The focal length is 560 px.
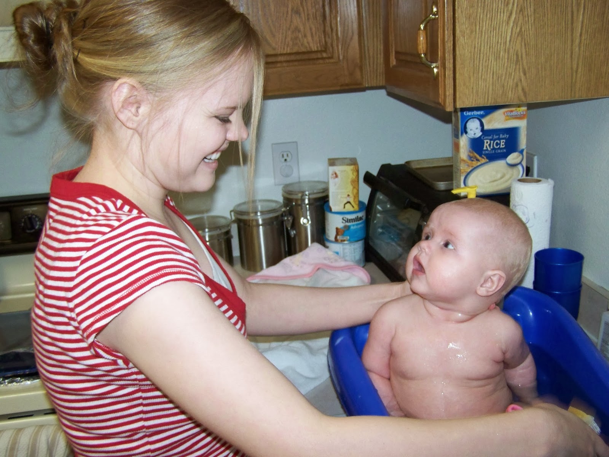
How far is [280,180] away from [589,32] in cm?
99

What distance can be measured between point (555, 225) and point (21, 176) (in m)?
1.47

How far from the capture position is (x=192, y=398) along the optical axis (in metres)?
0.58

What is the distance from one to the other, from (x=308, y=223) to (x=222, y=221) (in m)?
0.26

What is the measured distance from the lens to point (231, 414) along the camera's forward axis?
0.57 m

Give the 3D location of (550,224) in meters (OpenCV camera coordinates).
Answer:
(0.59, -0.01, 1.35)

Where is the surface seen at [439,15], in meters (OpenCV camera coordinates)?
(0.24, -0.38, 1.01)

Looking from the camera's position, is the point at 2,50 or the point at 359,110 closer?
the point at 2,50

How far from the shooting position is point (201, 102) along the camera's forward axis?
72 centimetres

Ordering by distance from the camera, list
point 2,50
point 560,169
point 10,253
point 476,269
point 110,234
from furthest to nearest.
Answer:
point 10,253 → point 560,169 → point 2,50 → point 476,269 → point 110,234

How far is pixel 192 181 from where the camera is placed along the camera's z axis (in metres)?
0.79

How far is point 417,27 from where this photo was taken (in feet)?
3.76

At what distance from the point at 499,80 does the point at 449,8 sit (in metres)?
0.16

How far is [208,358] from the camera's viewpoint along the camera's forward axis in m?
0.57

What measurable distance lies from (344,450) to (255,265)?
1.11 metres

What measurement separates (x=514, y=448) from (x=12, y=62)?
1187 millimetres

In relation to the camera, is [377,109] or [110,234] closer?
[110,234]

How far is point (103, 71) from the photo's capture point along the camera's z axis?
0.70 metres

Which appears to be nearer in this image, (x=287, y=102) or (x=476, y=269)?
(x=476, y=269)

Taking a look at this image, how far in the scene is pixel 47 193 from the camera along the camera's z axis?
1624mm

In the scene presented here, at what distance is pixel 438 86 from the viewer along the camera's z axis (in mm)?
1071

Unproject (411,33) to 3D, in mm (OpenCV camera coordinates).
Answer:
(229, -417, 1199)

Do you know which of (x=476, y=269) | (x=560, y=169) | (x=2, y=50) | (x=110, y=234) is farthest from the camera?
(x=560, y=169)
